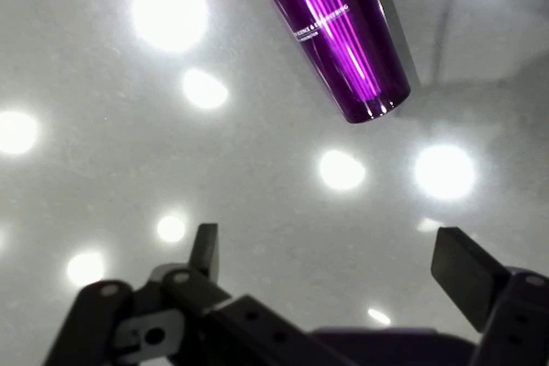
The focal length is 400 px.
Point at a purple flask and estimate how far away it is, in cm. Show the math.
Position in the image: (340, 28)
Edges: (314, 65), (386, 23)
Apparent size = sqrt((386 - 314)^2 + (65 - 23)^2) = 83 px
Real size: about 7.2 cm
Distance = focal length * real size / apparent size = 400 * 7.2 / 83 = 34.7 cm
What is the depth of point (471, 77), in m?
0.42
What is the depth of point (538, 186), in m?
0.46
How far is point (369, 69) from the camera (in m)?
0.36
